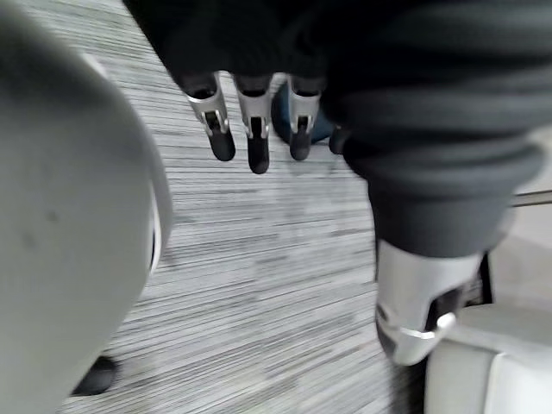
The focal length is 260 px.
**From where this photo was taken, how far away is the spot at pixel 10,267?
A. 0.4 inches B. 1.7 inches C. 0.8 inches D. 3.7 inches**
D

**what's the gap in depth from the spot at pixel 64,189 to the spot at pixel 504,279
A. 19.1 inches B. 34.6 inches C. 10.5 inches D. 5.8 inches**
B

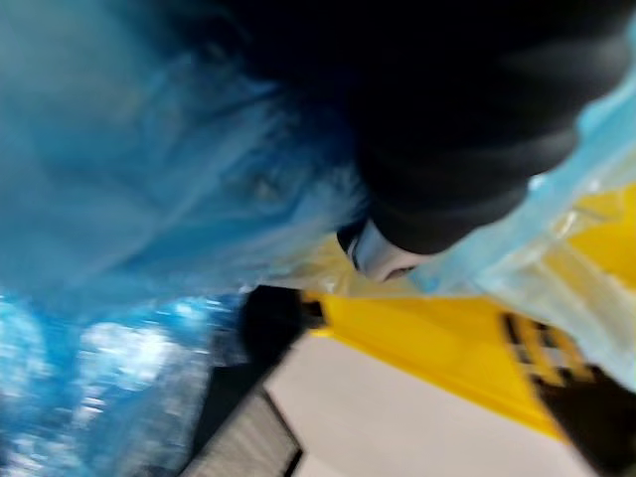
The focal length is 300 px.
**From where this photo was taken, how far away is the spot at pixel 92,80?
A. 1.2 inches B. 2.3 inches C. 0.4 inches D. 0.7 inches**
B

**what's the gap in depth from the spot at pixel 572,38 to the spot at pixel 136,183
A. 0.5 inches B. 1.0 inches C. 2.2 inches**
C

